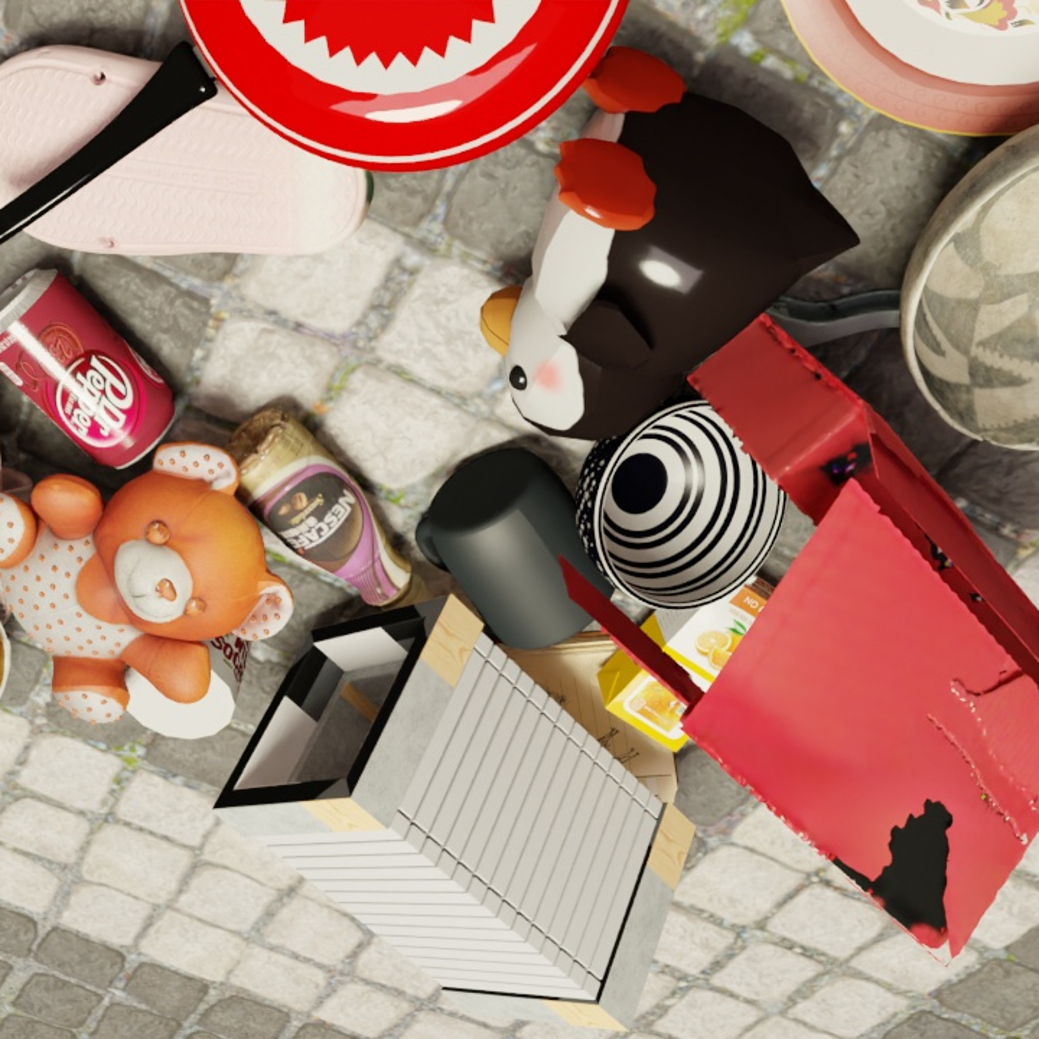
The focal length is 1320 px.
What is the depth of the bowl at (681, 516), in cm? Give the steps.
Endpoints: (612, 438), (733, 593)
Physical span ≈ 11.3 cm
Span in pixels = √((733 − 612)² + (593 − 438)²) = 197 px
Distance from the camera = focal length × physical span / span in pixels = 1320 × 11.3 / 197 = 75.7 cm
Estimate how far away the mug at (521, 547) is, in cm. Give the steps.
Endpoints: (453, 471), (587, 627)
Physical span ≈ 12.5 cm
Span in pixels = √((587 − 453)² + (627 − 471)²) = 206 px
Distance from the camera = focal length × physical span / span in pixels = 1320 × 12.5 / 206 = 80.1 cm
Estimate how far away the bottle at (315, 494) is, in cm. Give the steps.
Endpoints: (240, 424), (409, 602)
Physical span ≈ 15.2 cm
Span in pixels = √((409 − 240)² + (602 − 424)²) = 245 px
Distance from the camera = focal length × physical span / span in pixels = 1320 × 15.2 / 245 = 81.9 cm
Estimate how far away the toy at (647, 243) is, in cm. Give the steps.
Endpoints: (508, 390), (794, 151)
Physical span ≈ 18.5 cm
Span in pixels = √((794 − 508)² + (390 − 151)²) = 373 px
Distance from the camera = focal length × physical span / span in pixels = 1320 × 18.5 / 373 = 65.5 cm
